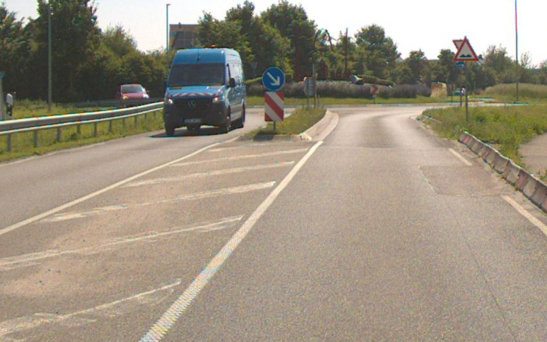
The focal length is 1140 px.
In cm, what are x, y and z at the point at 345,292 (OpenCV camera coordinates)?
(53, 85, 850)

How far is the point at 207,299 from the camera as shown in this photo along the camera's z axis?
824cm

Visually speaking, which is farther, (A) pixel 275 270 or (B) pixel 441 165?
(B) pixel 441 165

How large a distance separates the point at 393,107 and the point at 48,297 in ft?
193

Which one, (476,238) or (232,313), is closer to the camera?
(232,313)

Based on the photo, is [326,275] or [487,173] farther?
[487,173]

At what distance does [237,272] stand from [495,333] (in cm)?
276

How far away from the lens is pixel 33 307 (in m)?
8.08

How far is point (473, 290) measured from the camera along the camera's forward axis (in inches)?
335

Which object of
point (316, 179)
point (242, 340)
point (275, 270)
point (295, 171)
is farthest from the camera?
point (295, 171)

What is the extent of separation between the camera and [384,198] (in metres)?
14.9

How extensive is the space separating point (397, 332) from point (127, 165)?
15.3 meters

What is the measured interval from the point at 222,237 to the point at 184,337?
4.40 m

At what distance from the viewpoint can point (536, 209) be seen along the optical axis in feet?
44.5

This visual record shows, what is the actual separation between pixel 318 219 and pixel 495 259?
3.27 metres

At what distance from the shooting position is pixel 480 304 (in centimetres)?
794

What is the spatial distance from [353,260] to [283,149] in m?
16.0

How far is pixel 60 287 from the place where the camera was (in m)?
8.82

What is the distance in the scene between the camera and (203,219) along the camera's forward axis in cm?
1282

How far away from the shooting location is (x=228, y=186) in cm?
1663

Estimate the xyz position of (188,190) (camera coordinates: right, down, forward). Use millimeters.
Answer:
(-1178, 256, 16306)

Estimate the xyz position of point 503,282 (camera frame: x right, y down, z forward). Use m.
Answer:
(1.79, 0.83, 8.86)

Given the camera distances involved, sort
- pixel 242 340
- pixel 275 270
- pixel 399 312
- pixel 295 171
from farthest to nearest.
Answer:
pixel 295 171, pixel 275 270, pixel 399 312, pixel 242 340
